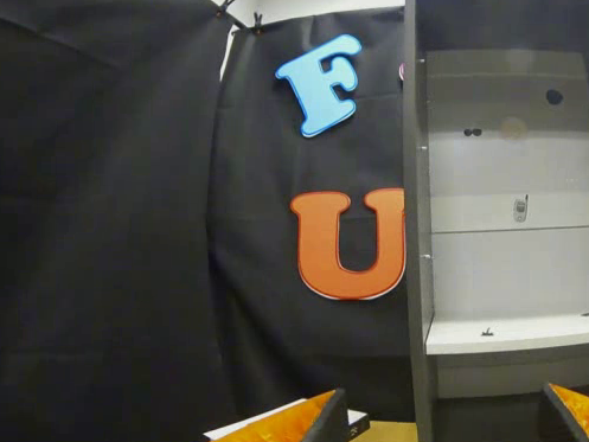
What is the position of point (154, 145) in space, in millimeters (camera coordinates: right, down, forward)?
(-390, -217, 957)

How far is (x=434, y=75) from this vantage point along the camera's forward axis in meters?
0.688

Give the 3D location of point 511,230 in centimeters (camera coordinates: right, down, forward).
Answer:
(37.4, 1.9, 58.2)

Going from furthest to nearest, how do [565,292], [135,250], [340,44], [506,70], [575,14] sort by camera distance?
[340,44] → [135,250] → [506,70] → [565,292] → [575,14]

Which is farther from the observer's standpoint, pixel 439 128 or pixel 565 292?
pixel 439 128

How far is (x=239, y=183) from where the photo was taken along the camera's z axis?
1043 millimetres

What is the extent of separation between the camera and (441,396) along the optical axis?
585 millimetres

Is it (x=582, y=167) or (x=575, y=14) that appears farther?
(x=582, y=167)

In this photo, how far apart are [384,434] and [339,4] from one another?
1.975 meters

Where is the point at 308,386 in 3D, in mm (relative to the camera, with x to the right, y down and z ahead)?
(4, 469, 889)

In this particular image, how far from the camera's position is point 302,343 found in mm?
900

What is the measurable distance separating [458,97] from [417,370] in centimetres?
57.8

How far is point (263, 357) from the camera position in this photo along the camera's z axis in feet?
3.205

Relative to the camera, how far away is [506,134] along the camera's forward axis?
610 millimetres

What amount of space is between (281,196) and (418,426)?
72.7 centimetres

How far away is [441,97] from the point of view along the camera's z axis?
2.213ft

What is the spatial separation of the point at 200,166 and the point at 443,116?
2.232 feet

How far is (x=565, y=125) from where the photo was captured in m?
0.564

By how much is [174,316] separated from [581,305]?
0.926 m

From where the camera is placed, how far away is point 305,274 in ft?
3.017

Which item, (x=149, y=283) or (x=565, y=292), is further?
(x=149, y=283)

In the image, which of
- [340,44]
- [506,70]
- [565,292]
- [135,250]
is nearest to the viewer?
[565,292]

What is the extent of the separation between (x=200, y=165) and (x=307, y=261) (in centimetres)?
43.8
